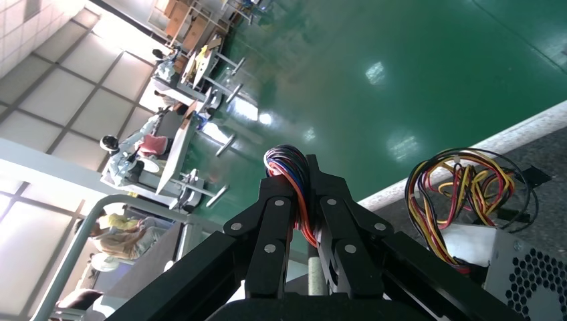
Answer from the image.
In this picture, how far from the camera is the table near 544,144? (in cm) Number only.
39
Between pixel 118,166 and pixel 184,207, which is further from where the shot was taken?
pixel 184,207
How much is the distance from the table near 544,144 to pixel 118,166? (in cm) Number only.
440
